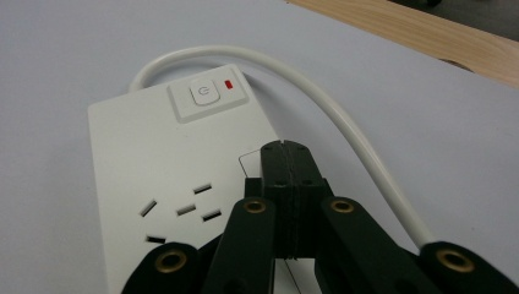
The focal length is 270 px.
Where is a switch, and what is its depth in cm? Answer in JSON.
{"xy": [206, 96], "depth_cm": 13.8}
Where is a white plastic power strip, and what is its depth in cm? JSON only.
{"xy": [180, 132], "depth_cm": 12.9}
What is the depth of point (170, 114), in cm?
13.5
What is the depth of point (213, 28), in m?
0.214
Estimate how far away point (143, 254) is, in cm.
10.0
